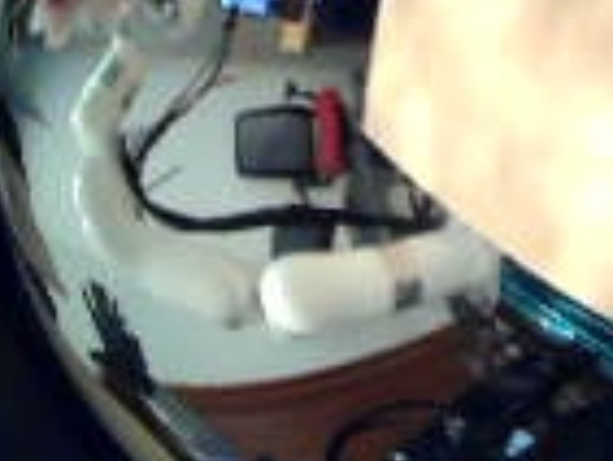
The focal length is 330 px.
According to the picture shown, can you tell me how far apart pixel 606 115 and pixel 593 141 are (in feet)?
0.10

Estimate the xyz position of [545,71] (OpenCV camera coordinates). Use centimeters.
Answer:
(21.7, -14.5, 24.0)

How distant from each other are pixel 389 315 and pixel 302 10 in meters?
1.18

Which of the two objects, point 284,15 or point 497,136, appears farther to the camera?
point 284,15

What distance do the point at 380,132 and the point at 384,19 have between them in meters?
0.24

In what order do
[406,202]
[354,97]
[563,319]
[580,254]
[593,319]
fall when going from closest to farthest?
1. [580,254]
2. [593,319]
3. [563,319]
4. [406,202]
5. [354,97]

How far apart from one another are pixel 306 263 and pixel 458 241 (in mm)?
215

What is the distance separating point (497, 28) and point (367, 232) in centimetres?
140.0

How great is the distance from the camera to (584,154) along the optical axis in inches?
8.78

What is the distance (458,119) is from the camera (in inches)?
16.11

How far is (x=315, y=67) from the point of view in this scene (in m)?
2.64

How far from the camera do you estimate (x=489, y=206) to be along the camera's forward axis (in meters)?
0.39

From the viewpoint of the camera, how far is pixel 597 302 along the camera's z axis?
0.856 feet

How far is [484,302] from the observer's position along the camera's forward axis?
533 mm

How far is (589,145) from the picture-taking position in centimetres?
21.5

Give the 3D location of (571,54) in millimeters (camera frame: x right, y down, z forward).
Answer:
(223, -149, 203)

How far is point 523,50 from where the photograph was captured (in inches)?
10.30

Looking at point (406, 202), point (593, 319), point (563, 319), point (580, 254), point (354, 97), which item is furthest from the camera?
point (354, 97)

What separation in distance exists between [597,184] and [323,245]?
1622 millimetres

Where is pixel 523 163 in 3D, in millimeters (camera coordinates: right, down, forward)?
(221, -59, 306)

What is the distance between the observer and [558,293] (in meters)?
0.37

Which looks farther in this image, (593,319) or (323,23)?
(323,23)

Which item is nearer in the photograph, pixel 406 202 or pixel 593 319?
pixel 593 319
